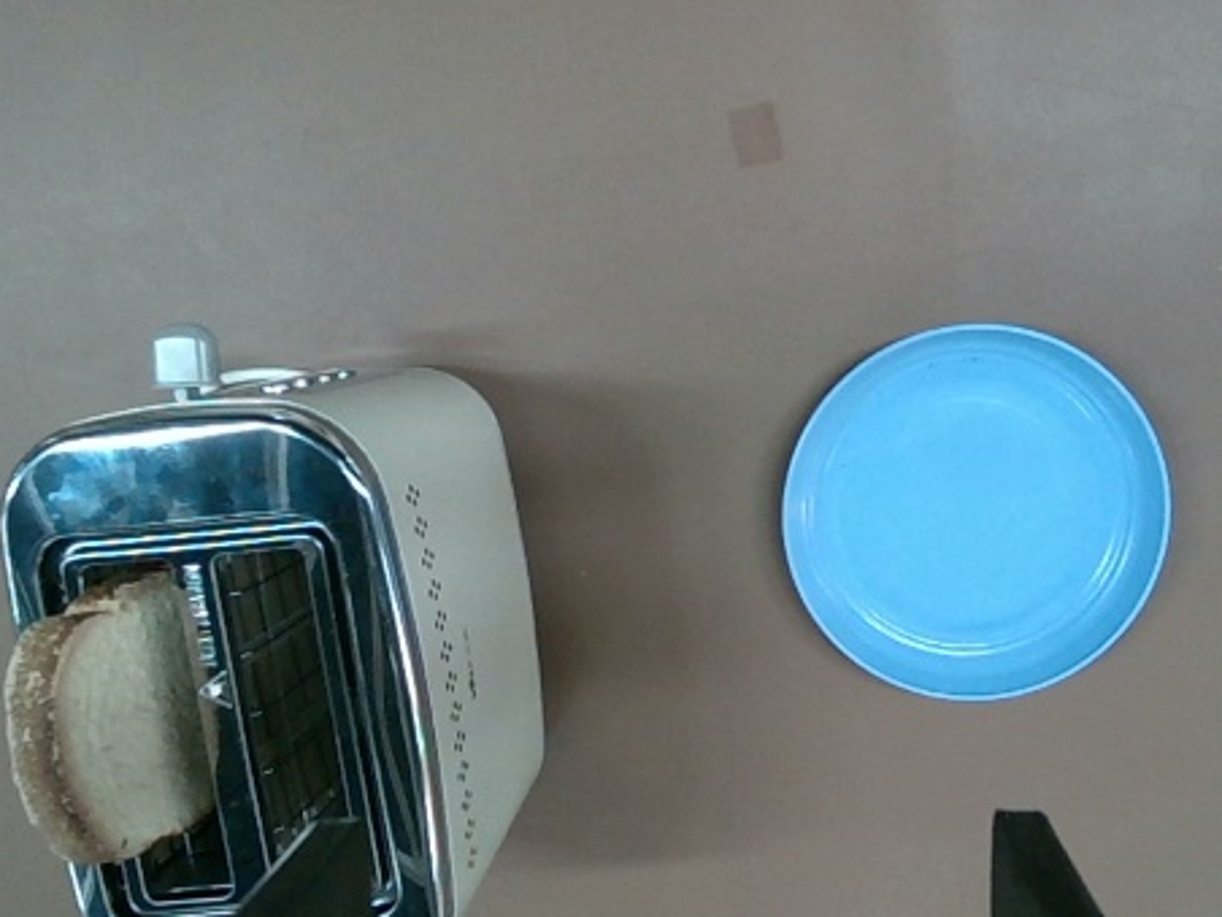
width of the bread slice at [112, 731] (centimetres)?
6.9 centimetres.

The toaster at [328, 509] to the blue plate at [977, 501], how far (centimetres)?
32.1 centimetres.

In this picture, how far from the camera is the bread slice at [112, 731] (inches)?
14.8 inches.

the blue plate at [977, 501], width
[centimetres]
19.8 centimetres.

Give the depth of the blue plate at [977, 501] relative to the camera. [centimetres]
55.2 centimetres.

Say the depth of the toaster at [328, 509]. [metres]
0.384 metres.

